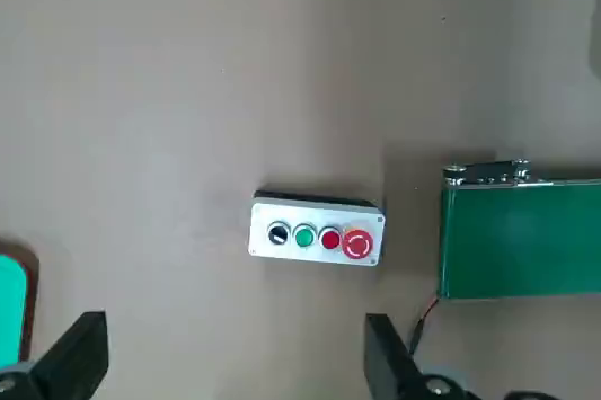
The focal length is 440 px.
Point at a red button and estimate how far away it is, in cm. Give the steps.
Location: (356, 240)
Edge pixels: (343, 244), (372, 244)
Apparent span = 372 - 343 = 29 px
Real span ~ 3.7 cm
Depth = focal length * real span / apparent span = 440 * 3.7 / 29 = 56.1 cm
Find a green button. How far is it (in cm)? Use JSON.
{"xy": [303, 237], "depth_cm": 55.2}
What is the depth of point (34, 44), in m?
0.575
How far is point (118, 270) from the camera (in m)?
0.644
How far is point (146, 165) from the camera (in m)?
0.610
